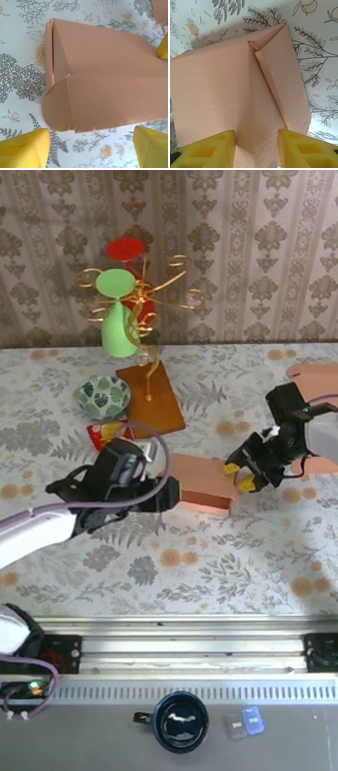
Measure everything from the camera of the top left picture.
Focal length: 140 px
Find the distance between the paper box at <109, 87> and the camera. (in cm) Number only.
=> 10.2
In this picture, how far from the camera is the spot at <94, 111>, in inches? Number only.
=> 3.5
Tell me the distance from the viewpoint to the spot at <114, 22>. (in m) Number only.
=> 0.252
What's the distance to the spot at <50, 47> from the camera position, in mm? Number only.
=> 155
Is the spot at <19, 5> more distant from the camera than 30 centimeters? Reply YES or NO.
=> NO
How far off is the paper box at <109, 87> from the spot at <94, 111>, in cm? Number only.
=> 2.4
